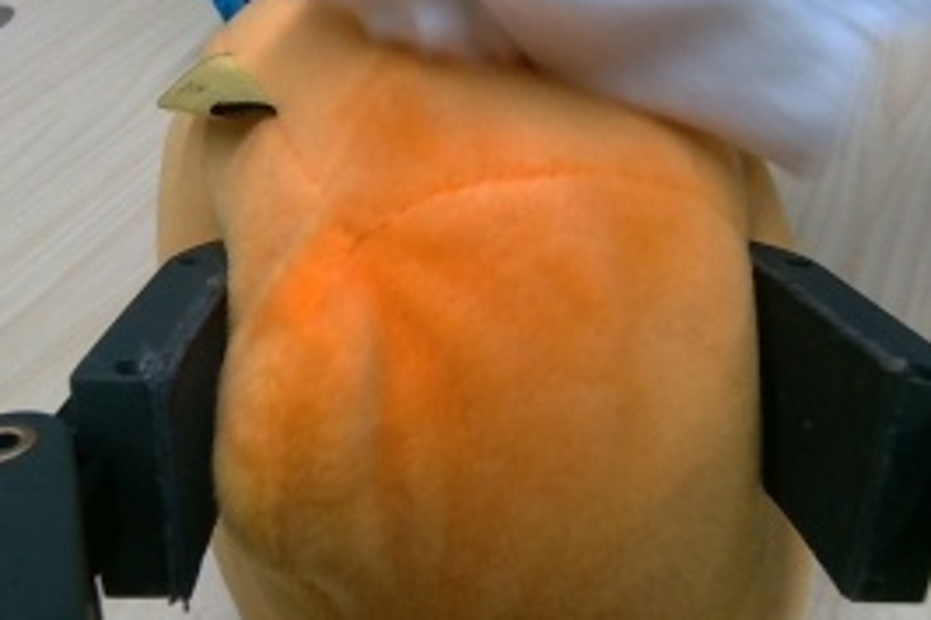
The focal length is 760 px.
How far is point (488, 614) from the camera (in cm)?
7.2
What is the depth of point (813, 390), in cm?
7.9
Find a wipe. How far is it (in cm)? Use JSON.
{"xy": [722, 43], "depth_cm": 7.9}
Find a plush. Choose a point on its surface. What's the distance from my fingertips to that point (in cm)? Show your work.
Where the fingertips would meet: pixel (481, 289), depth ≈ 11.4 cm
Plush: pixel (491, 492), depth ≈ 7.1 cm
Ahead = object depth − fingertip depth = 7.1 − 11.4 = -4.3 cm
Right of the fingertips ≈ -0.3 cm
Down from the fingertips ≈ 1.6 cm
Straight-line distance = √(ahead² + right² + down²) = √((-4.3)² + (-0.3)² + 1.6²) = 4.6 cm
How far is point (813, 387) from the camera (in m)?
0.08
